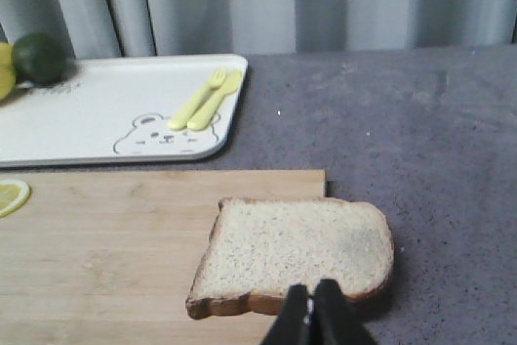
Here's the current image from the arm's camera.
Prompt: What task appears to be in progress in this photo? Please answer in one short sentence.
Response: The gripper appears to be picking up or placing a slice of bread at the edge of a wooden board.

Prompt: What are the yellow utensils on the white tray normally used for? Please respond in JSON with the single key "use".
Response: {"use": "eating food"}

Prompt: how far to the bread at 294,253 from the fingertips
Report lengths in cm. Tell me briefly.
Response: 23.1 cm away.

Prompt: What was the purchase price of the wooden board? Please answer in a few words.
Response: The photo cannot show that.

